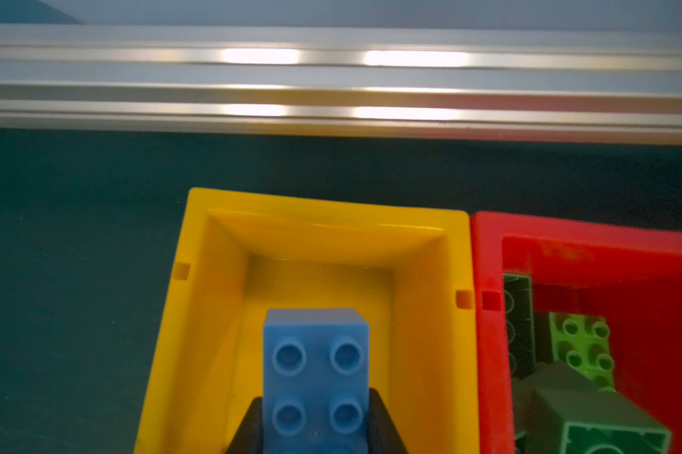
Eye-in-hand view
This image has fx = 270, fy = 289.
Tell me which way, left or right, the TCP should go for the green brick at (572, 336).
right
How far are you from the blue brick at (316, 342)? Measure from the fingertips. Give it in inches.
1.2 in
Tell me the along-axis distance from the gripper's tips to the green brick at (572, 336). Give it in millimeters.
51 mm
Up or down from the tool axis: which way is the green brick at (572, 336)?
down
